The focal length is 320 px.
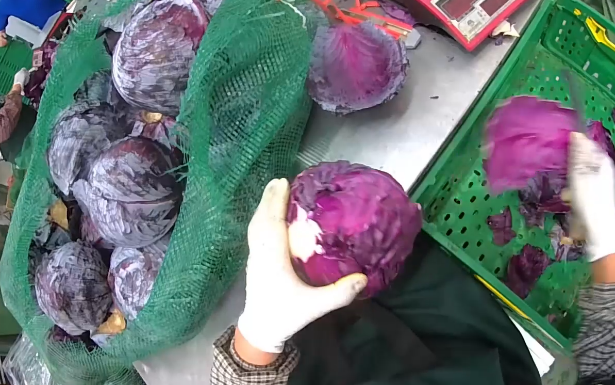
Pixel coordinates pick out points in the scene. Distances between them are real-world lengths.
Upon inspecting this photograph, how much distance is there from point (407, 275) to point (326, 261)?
0.665 feet

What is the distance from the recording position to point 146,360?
18.78 inches

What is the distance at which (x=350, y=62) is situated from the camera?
0.434m

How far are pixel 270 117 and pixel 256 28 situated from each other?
0.095 m

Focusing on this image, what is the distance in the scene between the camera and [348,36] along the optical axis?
0.422 m

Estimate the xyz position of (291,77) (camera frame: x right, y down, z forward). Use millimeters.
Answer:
(-19, -122, 321)

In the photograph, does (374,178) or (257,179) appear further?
(257,179)

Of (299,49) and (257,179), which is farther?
(257,179)

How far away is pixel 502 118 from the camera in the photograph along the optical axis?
29.2 centimetres

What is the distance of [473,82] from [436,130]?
9.5 cm

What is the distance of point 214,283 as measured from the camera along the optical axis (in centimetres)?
34.9

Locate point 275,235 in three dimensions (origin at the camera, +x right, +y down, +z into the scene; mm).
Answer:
(-30, 39, 285)

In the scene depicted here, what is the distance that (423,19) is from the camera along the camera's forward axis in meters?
0.407

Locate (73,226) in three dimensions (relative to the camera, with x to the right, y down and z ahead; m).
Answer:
(-0.378, 0.044, 0.404)

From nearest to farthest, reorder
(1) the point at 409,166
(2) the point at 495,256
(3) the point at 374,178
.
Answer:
(3) the point at 374,178 → (1) the point at 409,166 → (2) the point at 495,256

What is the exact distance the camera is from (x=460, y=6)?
13.86 inches

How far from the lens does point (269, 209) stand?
0.976ft

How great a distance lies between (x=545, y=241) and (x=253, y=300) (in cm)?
55.6

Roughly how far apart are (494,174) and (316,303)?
0.789ft

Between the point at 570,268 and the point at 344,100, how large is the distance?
54.9cm

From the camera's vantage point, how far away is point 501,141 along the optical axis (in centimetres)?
31.3

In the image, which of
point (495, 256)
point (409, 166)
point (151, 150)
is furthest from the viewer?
point (495, 256)

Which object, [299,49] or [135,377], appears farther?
[135,377]
